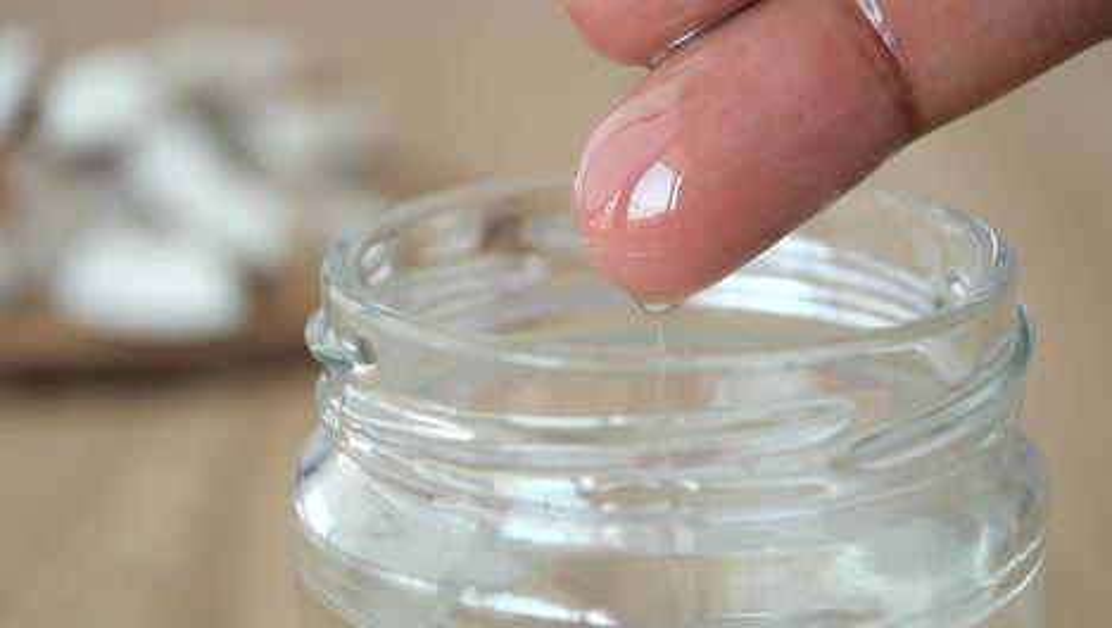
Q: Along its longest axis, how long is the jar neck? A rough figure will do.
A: I'd put the jar neck at 6 cm.
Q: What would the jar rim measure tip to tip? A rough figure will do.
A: It measures roughly 6 cm.
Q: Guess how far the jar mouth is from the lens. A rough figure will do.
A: About 27 cm from the camera.
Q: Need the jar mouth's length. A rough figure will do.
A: 6 cm, roughly.
